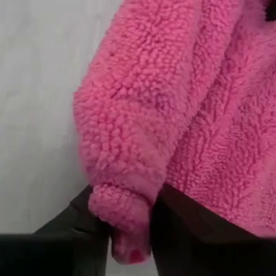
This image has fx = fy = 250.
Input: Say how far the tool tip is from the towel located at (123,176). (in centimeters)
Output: 3.3cm
